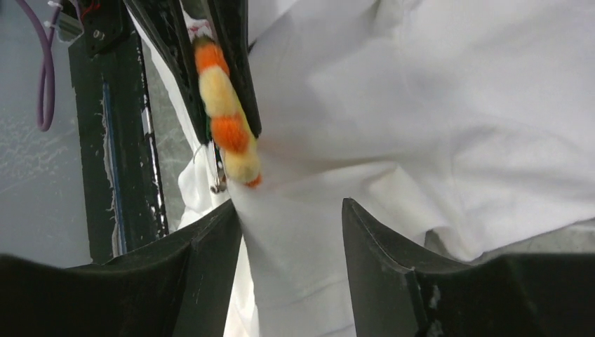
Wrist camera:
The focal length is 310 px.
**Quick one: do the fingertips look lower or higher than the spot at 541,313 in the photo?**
higher

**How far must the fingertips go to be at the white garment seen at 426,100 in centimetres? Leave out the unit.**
12.3

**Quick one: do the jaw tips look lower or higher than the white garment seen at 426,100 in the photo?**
lower

